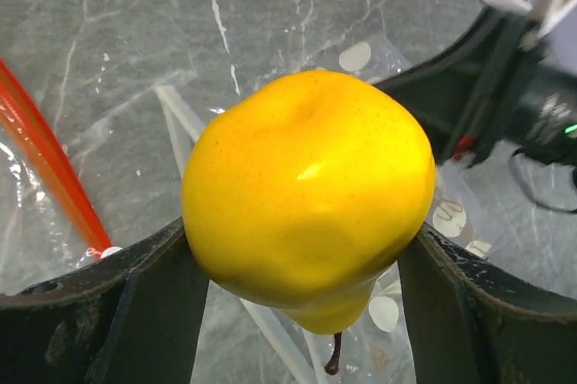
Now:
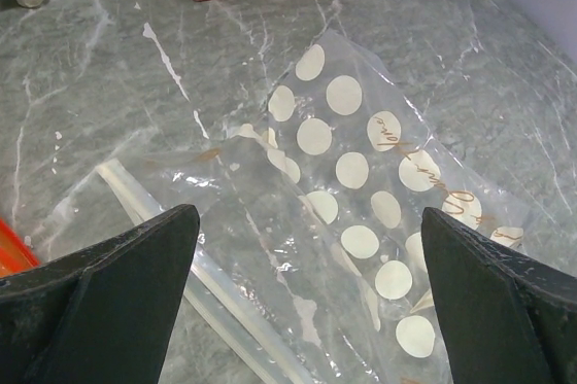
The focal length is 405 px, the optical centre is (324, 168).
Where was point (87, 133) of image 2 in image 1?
[132, 61]
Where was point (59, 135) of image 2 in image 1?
[106, 57]
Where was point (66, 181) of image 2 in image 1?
[106, 103]
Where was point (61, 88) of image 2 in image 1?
[115, 11]
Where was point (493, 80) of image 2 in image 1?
hidden
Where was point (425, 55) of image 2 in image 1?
hidden
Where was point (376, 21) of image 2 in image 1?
[415, 20]
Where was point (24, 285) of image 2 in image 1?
on the gripper
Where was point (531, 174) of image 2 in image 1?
[513, 201]
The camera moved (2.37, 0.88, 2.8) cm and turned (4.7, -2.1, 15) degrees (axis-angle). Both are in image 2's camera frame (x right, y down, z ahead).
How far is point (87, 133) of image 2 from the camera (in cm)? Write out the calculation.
In image 1: (132, 61)
Lens distortion: small
With the camera's turn undone = (132, 61) rotated by (-4.7, 2.1, -15) degrees = (136, 146)
Parallax in x = 136 - 87 = 49 px
Pixels from centre = 136 - 324 = -188 px
Depth = (focal length * move right - pixels from centre * move ahead) / parallax = (405 * 2.37 - (-188) * 2.8) / 49 = (959.85 - (-526.4)) / 49 = 1486.25 / 49 = 30.3 cm
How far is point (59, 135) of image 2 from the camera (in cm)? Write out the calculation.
In image 1: (106, 57)
Lens distortion: small
With the camera's turn undone = (106, 57) rotated by (-4.7, 2.1, -15) degrees = (111, 149)
Parallax in x = 111 - 59 = 52 px
Pixels from centre = 111 - 324 = -213 px
Depth = (focal length * move right - pixels from centre * move ahead) / parallax = (405 * 2.37 - (-213) * 2.8) / 52 = (959.85 - (-596.4)) / 52 = 1556.25 / 52 = 29.9 cm
